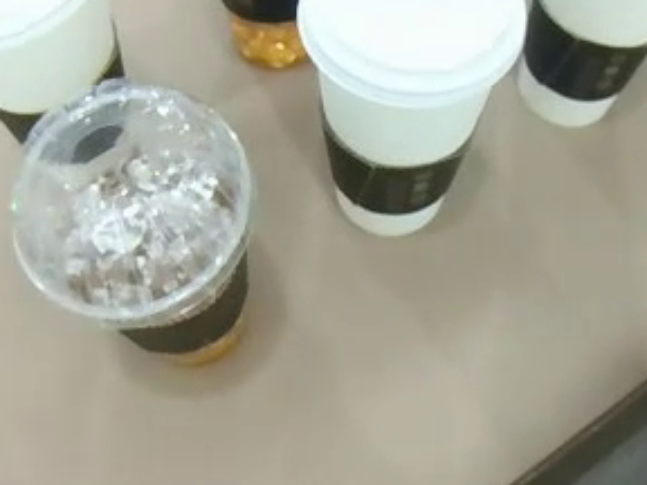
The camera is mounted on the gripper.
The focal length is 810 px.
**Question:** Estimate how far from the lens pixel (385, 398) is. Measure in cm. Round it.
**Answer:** approx. 41 cm

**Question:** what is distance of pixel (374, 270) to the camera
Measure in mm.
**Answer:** approx. 436 mm

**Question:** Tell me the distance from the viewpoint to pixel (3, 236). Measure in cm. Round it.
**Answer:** approx. 45 cm

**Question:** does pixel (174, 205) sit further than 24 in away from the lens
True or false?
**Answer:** false

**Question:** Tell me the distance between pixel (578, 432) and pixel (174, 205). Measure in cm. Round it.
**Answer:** approx. 24 cm

